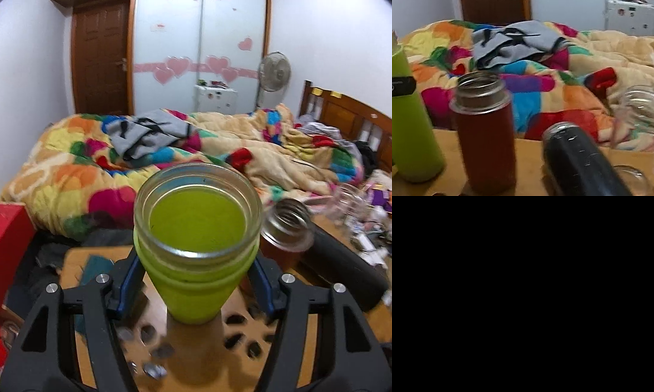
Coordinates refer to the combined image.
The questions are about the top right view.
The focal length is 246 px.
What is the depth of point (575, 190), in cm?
21.5
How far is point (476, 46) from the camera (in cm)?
86.9
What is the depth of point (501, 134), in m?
0.24
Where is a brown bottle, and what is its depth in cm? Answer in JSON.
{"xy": [485, 136], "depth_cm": 23.1}
